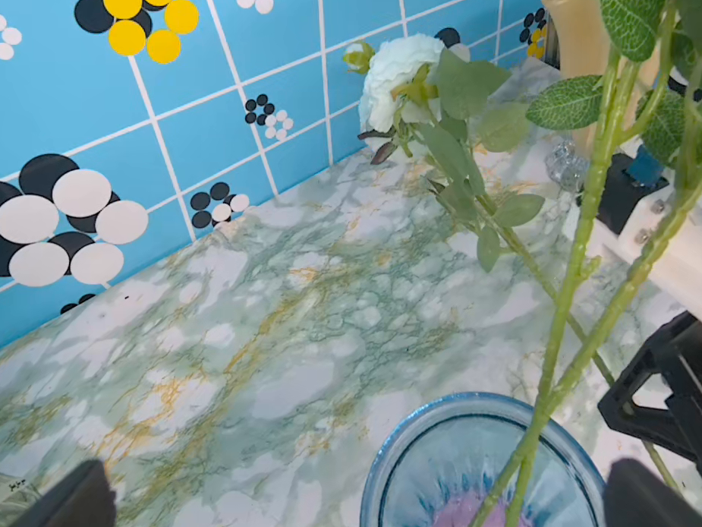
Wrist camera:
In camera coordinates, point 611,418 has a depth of 12.1 in.
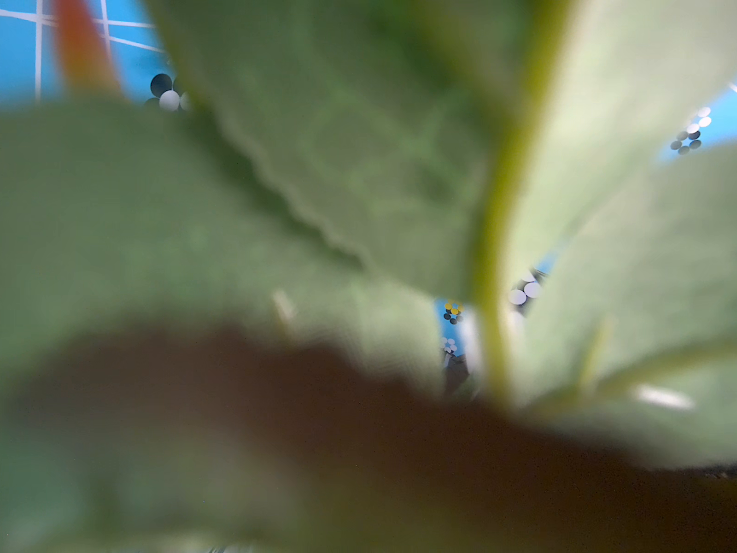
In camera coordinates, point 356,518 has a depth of 2.5 in.
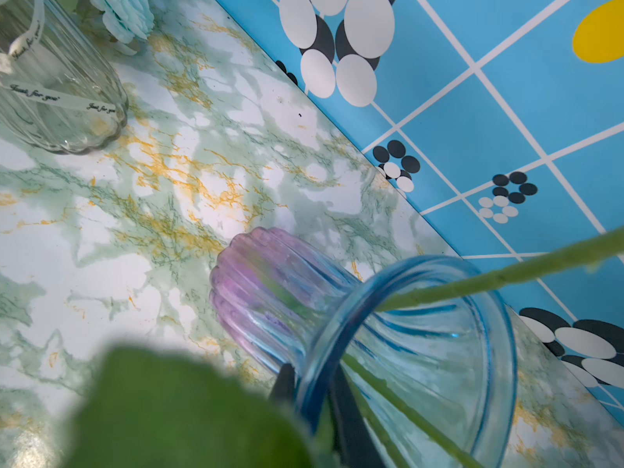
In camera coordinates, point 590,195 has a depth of 9.5 in.
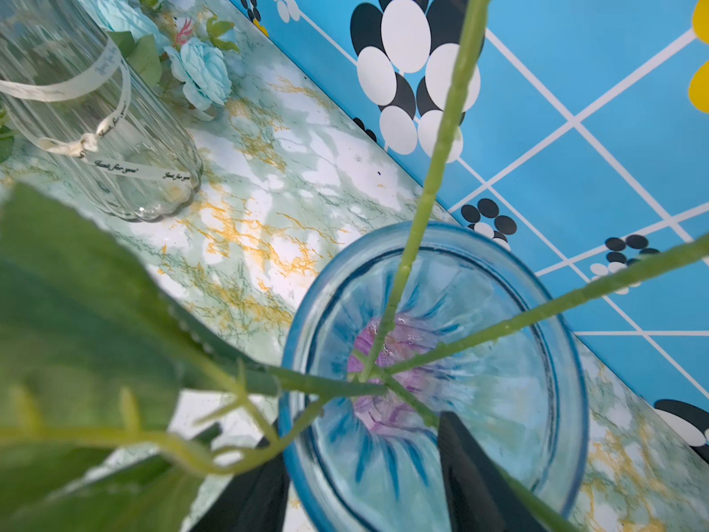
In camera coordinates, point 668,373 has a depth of 12.4 in.
